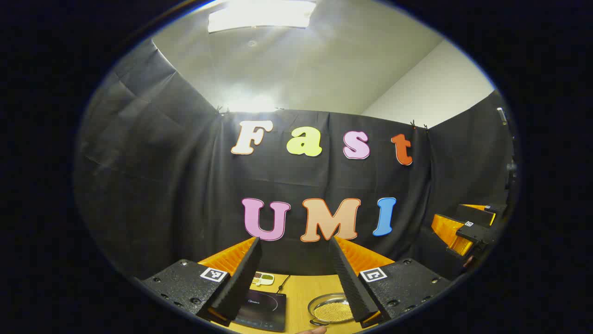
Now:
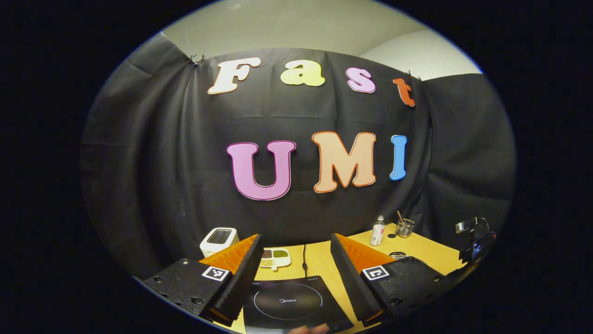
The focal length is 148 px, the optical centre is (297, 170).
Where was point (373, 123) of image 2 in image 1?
[361, 189]
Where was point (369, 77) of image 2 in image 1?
[365, 140]
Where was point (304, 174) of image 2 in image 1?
[295, 227]
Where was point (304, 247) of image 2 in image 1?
[287, 276]
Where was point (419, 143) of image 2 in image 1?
[412, 200]
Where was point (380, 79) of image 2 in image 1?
[377, 140]
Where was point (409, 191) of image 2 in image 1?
[395, 244]
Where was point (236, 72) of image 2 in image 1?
[253, 135]
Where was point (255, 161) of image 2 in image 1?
[260, 212]
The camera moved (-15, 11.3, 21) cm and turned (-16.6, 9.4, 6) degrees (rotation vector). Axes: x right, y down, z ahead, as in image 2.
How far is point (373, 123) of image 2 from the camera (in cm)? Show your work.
Same point in image 1: (361, 189)
Lens distortion: too large to triangulate
Depth ≈ 65.0 cm
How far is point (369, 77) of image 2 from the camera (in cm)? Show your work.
Same point in image 1: (365, 140)
Lens distortion: too large to triangulate
Depth ≈ 64.0 cm
